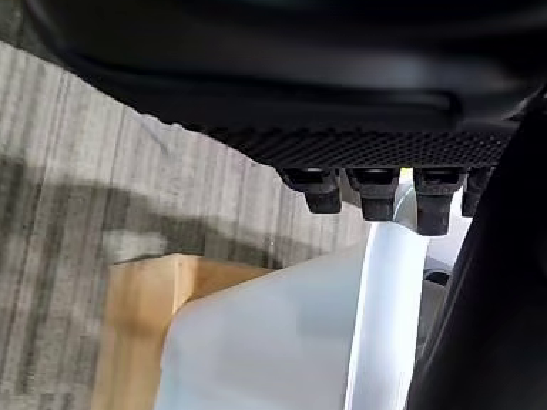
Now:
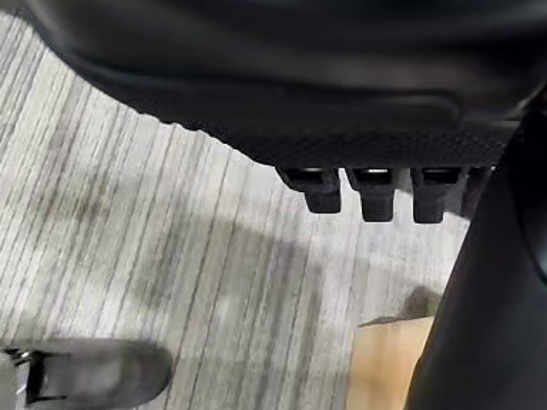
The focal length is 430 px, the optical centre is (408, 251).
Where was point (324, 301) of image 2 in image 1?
[66, 234]
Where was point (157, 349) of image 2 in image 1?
out of view
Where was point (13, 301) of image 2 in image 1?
out of view
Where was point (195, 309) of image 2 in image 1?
out of view
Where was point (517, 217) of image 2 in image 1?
on the gripper
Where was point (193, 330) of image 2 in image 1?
out of view
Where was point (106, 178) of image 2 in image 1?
out of view
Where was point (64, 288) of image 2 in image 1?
out of view
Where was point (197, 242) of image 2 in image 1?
out of view
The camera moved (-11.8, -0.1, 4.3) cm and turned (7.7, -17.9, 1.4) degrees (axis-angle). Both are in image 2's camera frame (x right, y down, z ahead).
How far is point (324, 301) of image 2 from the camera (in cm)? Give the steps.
Match in image 1: (66, 234)
Lens distortion: small
Without the rotation = (66, 234) rotated by (-7.7, 17.9, -1.4) degrees = (246, 296)
Parallax in x = 246 - 324 = -78 px
Pixels from centre = 246 - 408 = -162 px
Depth = (focal length * move right - pixels from centre * move ahead) / parallax = (430 * (-11.8) - (-162) * 4.3) / (-78) = (-5074 - (-696.6)) / (-78) = -4377.4 / (-78) = 56.1 cm
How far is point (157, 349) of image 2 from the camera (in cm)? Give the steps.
Match in image 1: out of view, so can't triangulate
Depth by eye ≈ 48.1 cm
